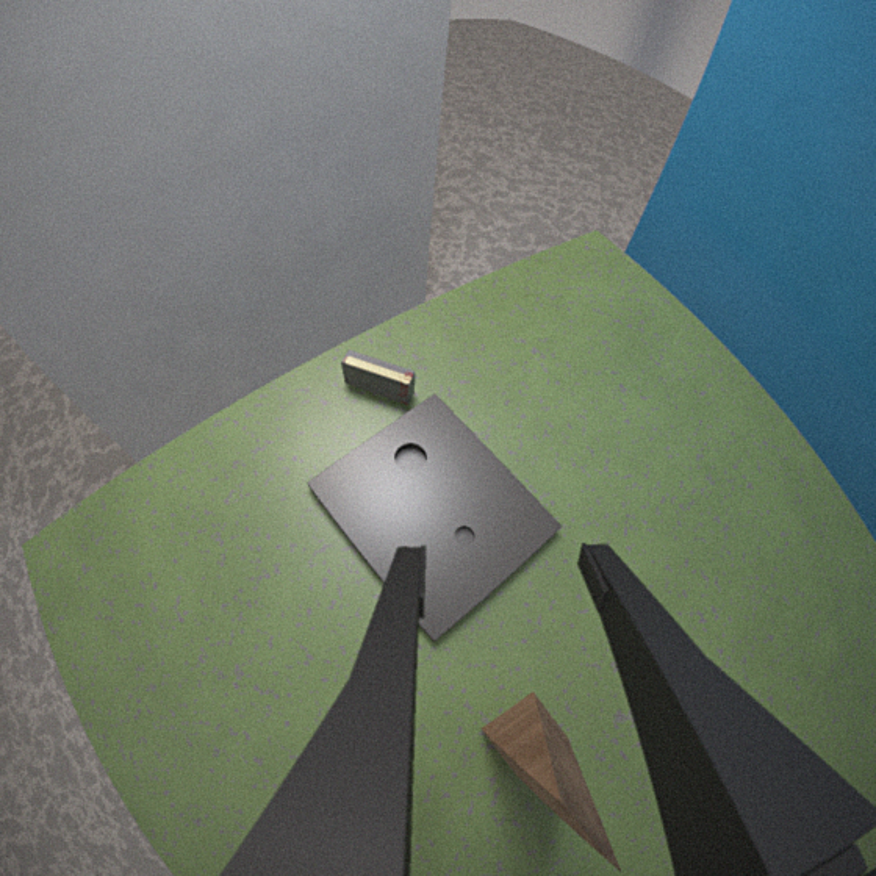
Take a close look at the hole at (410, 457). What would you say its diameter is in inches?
1

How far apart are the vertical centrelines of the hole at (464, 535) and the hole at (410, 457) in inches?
3

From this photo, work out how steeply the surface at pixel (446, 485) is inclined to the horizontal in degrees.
0

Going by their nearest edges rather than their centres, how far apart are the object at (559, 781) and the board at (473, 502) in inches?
3

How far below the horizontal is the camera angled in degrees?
63

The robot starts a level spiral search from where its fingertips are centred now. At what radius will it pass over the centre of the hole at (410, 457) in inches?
4

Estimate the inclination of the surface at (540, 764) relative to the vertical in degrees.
0

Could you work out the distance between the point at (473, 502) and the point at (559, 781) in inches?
8

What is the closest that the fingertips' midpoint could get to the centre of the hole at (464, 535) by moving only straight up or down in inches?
2

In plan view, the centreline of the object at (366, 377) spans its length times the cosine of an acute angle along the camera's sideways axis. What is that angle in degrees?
20

